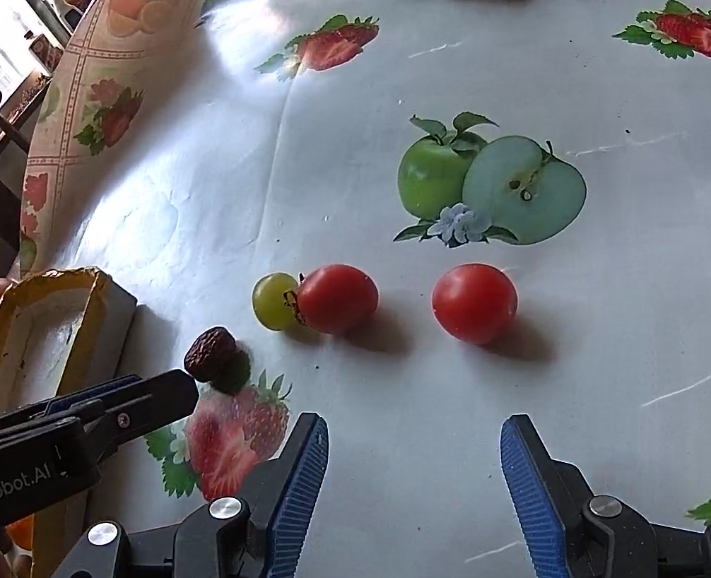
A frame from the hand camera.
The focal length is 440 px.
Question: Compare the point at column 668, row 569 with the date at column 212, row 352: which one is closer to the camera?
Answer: the point at column 668, row 569

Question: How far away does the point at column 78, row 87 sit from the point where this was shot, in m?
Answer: about 0.371 m

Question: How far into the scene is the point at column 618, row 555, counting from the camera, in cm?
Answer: about 5.4 cm

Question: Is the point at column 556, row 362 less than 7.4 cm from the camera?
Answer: no

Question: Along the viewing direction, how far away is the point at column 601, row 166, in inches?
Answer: about 6.9 in

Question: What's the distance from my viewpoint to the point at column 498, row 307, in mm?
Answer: about 147 mm

